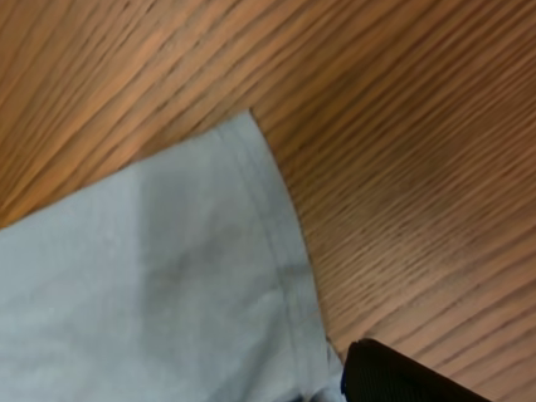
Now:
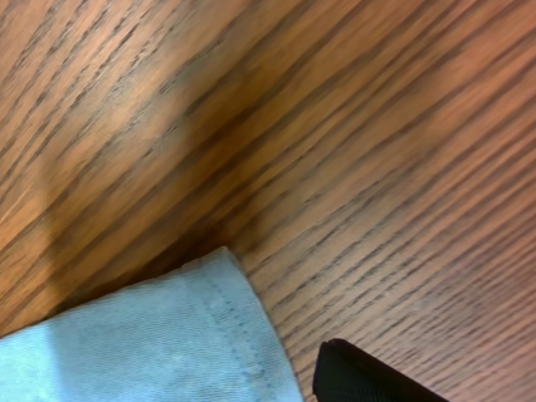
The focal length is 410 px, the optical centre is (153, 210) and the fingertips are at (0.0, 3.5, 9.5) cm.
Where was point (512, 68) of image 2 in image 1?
out of view
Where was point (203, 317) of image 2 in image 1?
[232, 167]
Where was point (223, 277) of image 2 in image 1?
[245, 133]
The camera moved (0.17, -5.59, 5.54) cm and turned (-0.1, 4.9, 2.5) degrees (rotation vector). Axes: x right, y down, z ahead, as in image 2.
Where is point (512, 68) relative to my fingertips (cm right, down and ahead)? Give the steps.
Match in image 1: out of view, so can't triangulate
Depth ≈ 10.1 cm
Right of the camera ≈ 9.0 cm
Down from the camera ≈ -3.6 cm
From the fingertips = (right, down, depth) − fingertips = (9.0, -3.6, 10.1) − (0.0, 3.5, 9.5) = (9.0, -7.1, 0.6) cm
Would the fingertips close on that exact spot? no
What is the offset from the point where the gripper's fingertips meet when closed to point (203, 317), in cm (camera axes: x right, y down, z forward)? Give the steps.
Match in image 1: (232, 167)
Lens distortion: small
Corrected for the turn = (232, 167) rotated by (0.1, -4.9, -2.5) degrees = (194, 164)
Parallax in y = 164 − 317 = -153 px
Pixels from centre = 164 − 210 = -46 px
Depth = (focal length × move down − pixels from centre × move ahead) ÷ parallax = (410 × (-5.59) − (-46) × 5.54) ÷ (-153) = (-2291.9 − (-254.84)) ÷ (-153) = -2037.06 ÷ (-153) = 13.3 cm
Right of the camera = (x − centre x) × depth ÷ focal length = (203 − 153) × 13.3 ÷ 410 = 1.6 cm
Down from the camera = (y − centre y) × depth ÷ focal length = (317 − 210) × 13.3 ÷ 410 = 3.5 cm
From the fingertips = (right, down, depth) − fingertips = (1.6, 3.5, 13.3) − (0.0, 3.5, 9.5) = (1.6, 0.0, 3.8) cm
Would the fingertips close on that exact spot? no
